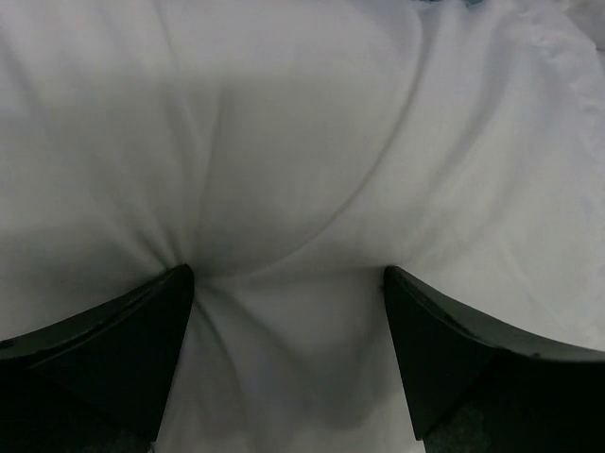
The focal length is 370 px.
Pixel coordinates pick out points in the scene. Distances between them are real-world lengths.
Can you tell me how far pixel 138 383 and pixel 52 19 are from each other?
12.4 centimetres

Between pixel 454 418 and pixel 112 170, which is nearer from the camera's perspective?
pixel 454 418

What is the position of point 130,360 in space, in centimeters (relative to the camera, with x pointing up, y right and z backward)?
(-3.5, -4.5, -9.9)

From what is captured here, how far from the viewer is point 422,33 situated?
0.16 meters

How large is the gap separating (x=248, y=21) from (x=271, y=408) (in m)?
0.15

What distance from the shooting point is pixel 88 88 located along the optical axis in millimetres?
129

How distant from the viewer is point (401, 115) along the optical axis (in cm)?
15.5

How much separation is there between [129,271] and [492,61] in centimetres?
17.8

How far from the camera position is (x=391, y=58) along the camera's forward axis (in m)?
0.15

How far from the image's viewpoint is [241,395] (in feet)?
0.44

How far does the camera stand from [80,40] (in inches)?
5.07

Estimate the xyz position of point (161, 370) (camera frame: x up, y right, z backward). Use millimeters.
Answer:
(-45, -44, -119)

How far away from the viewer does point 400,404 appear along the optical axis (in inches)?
6.47

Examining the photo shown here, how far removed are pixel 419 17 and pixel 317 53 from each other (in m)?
0.05

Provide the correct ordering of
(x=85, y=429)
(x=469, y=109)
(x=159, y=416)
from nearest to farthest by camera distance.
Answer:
(x=85, y=429) < (x=159, y=416) < (x=469, y=109)

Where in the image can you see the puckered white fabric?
(302, 170)

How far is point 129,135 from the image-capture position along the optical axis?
132 mm

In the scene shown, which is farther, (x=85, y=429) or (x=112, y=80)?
(x=112, y=80)
